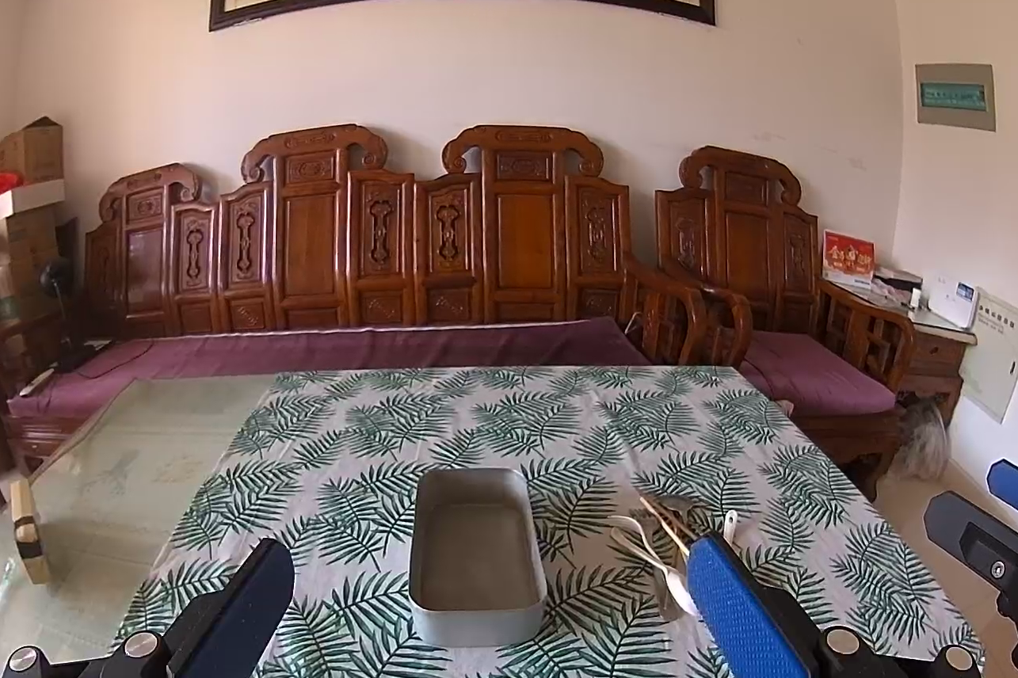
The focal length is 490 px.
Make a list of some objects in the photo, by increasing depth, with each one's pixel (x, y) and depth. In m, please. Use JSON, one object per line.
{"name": "white spoon", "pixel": [676, 582], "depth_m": 0.433}
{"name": "gray rectangular container", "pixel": [477, 577], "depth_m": 0.475}
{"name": "wooden armchair", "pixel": [736, 227], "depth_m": 1.477}

